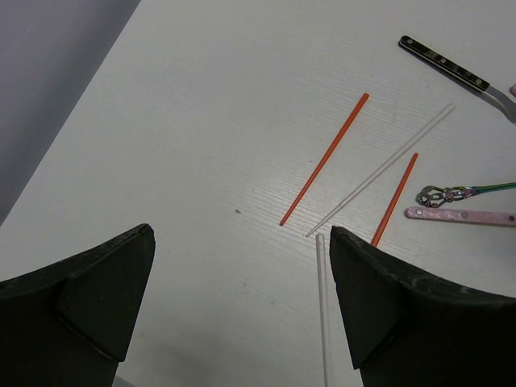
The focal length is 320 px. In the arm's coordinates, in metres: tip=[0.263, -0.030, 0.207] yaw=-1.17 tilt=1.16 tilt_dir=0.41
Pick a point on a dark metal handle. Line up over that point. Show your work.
Dark metal handle: pixel (413, 46)
Spot straight below the gripper: (251, 262)
Offset right in the picture ≈ 0.198 m
Offset up in the picture ≈ 0.257 m
Picture right, in the arm's axes = (cos(yaw), sin(yaw)) = (cos(-1.17), sin(-1.17)) = (0.390, -0.921)
Picture up, in the arm's axes = (-sin(yaw), cos(yaw)) = (0.921, 0.390)
Move = offset right · picture right + offset up · picture up = 0.198 · (0.390, -0.921) + 0.257 · (0.921, 0.390) = (0.314, -0.082) m
Target = tip + move = (0.263, -0.030) + (0.314, -0.082) = (0.577, -0.112) m
Distance to move = √(0.314² + (-0.082)²) = 0.325 m
Lined up already (within 0.02 m)? 0.325 ≥ 0.02, so no
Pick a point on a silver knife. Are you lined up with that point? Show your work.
Silver knife: pixel (492, 94)
Spot straight below the gripper: (251, 262)
Offset right in the picture ≈ 0.281 m
Offset up in the picture ≈ 0.191 m
Picture right, in the arm's axes = (cos(yaw), sin(yaw)) = (cos(-1.17), sin(-1.17)) = (0.390, -0.921)
Picture up, in the arm's axes = (-sin(yaw), cos(yaw)) = (0.921, 0.390)
Move = offset right · picture right + offset up · picture up = 0.281 · (0.390, -0.921) + 0.191 · (0.921, 0.390) = (0.286, -0.184) m
Target = tip + move = (0.263, -0.030) + (0.286, -0.184) = (0.549, -0.214) m
Distance to move = √(0.286² + (-0.184)²) = 0.340 m
Lined up (within 0.02 m)? 0.340 ≥ 0.02, so no
